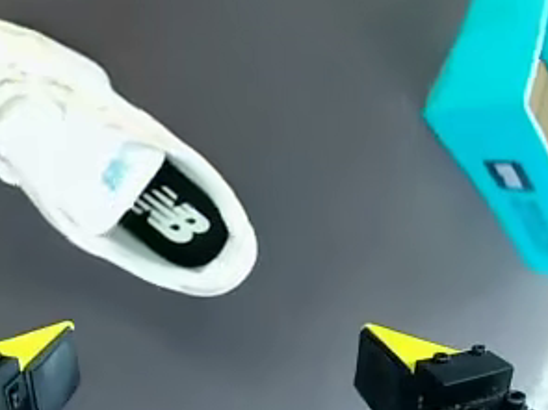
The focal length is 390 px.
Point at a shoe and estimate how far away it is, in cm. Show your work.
Location: (30, 104)
Opposite edges: (40, 210), (131, 106)
Size in pixels = sqrt((131 - 40)**2 + (210 - 106)**2) = 138 px
Physical size ~ 8.1 cm
Depth = focal length * physical size / size in pixels = 390 * 8.1 / 138 = 22.9 cm
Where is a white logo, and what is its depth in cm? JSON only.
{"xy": [169, 216], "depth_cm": 28.3}
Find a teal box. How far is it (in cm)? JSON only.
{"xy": [530, 15], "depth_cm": 28.2}
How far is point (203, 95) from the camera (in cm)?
32.3
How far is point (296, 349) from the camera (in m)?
0.368
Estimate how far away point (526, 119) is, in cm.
26.2
